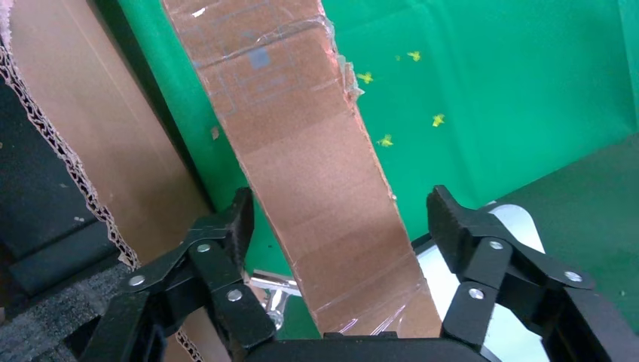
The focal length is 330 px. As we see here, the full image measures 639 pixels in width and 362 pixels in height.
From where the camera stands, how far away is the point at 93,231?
322 millimetres

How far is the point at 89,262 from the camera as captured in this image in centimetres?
32.0

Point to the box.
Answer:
[316, 173]

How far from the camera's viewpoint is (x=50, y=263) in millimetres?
314

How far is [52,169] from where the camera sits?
1.088 ft

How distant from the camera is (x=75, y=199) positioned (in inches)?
13.11

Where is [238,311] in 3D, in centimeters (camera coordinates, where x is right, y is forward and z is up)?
(-2.2, 8.6, -3.3)

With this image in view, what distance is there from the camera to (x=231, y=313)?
0.282 feet

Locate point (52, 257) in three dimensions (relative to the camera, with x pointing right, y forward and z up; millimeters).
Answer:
(-260, 315, -70)

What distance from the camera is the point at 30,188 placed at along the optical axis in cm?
32.9

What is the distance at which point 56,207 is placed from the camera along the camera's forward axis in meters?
0.331
